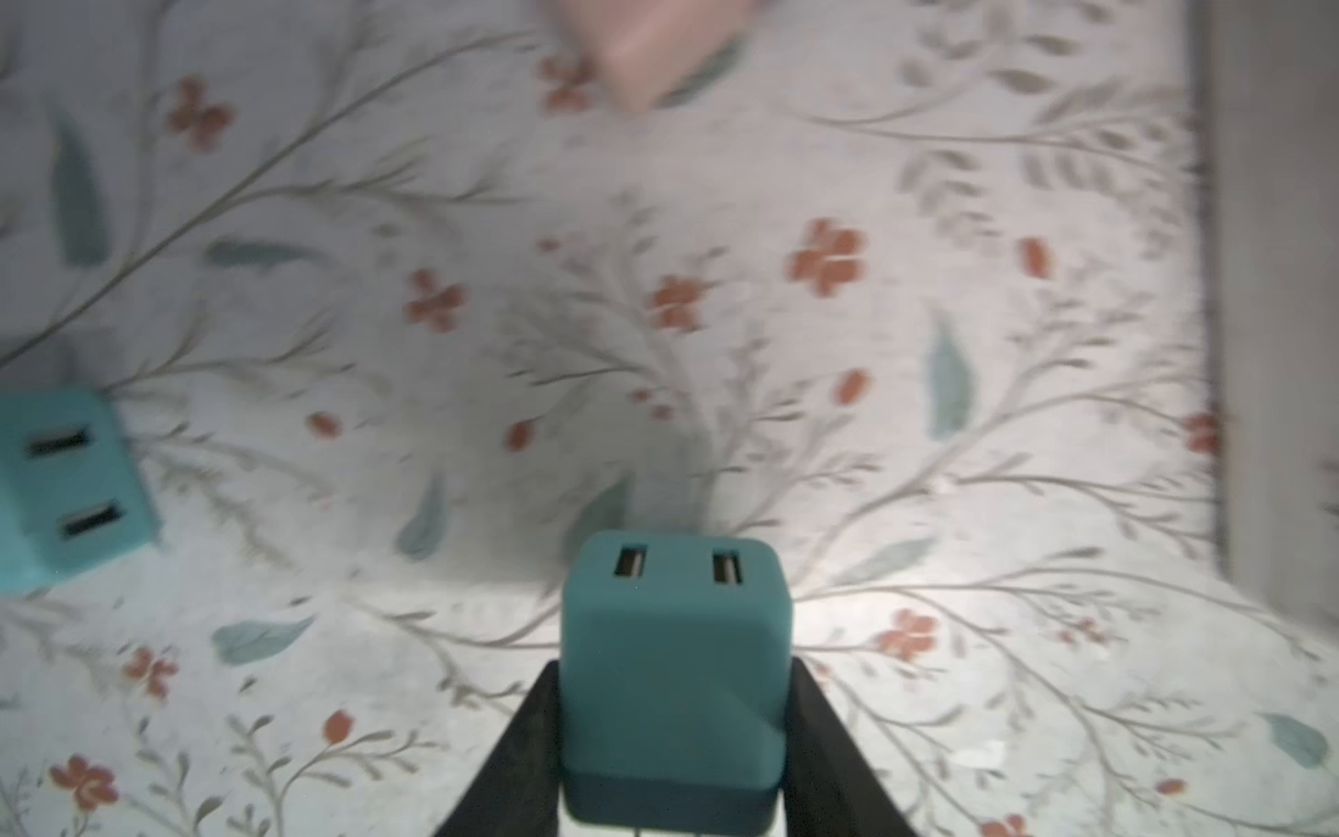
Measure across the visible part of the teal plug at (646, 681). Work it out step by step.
Physical span ~ 3.8 cm
Edge pixels: (558, 675), (788, 691)
Span in pixels = sqrt((788 - 558)**2 + (691 - 675)**2) = 231 px
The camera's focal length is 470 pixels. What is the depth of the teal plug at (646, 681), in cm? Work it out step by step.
Distance from the camera = focal length * physical span / span in pixels = 470 * 3.8 / 231 = 7.7 cm
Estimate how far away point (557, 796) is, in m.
0.086
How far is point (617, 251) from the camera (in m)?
0.110
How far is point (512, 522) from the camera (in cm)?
12.4
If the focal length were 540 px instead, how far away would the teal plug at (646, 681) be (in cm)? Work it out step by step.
Distance from the camera = focal length * physical span / span in pixels = 540 * 3.8 / 231 = 8.9 cm
